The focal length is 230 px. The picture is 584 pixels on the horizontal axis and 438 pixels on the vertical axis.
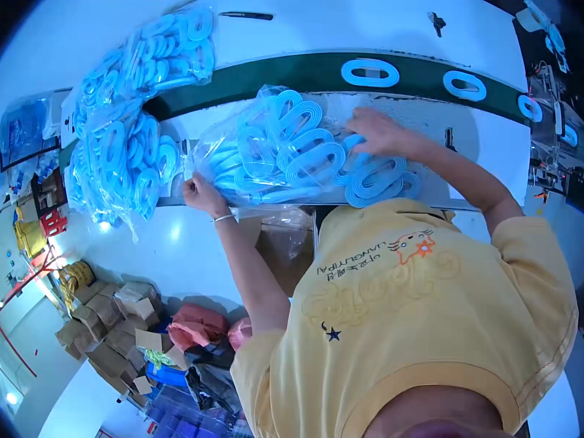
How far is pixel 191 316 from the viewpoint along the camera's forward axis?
186.2 centimetres

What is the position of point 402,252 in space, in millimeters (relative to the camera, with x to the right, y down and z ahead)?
(107, 32, 198)

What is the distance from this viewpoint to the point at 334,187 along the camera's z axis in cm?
43.3

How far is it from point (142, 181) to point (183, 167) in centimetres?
11.2

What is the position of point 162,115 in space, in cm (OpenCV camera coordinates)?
(-37.4, -30.2, 52.5)

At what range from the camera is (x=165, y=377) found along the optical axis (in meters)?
1.757

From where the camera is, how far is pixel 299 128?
406mm

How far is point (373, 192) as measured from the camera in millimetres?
418

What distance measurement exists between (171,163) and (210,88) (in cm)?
20.5

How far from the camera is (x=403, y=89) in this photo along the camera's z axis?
1.418 feet

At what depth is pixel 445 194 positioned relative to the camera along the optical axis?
0.398 m

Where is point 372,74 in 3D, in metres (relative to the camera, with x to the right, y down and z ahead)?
(0.161, -0.300, 0.375)

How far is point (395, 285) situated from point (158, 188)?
1.858 ft

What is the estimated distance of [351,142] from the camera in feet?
1.333

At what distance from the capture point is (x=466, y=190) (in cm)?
28.4
